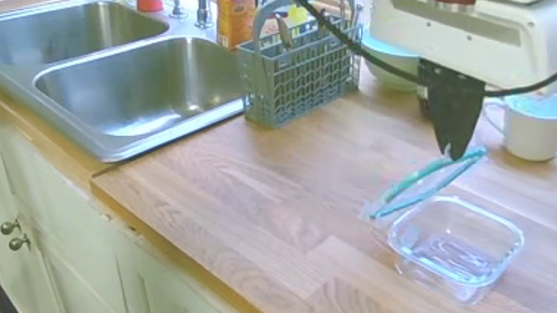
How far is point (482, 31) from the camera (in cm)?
46.4
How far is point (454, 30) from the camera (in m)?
0.49
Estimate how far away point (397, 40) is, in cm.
55.0
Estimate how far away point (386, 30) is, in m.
0.56
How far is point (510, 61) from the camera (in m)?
0.45
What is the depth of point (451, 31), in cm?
49.0
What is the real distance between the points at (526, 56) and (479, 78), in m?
0.07
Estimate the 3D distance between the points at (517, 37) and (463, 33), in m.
0.05
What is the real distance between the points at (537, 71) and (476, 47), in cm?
5.8
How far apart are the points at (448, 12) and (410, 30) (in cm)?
4.9
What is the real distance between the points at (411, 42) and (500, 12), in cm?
10.7
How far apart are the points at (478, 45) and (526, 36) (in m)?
0.05
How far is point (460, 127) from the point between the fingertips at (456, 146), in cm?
3.5
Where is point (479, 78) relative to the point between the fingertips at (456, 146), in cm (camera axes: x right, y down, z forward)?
0.5, -6.0, -6.5
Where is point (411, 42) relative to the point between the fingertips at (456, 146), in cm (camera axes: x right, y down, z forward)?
-4.8, -9.8, -3.2
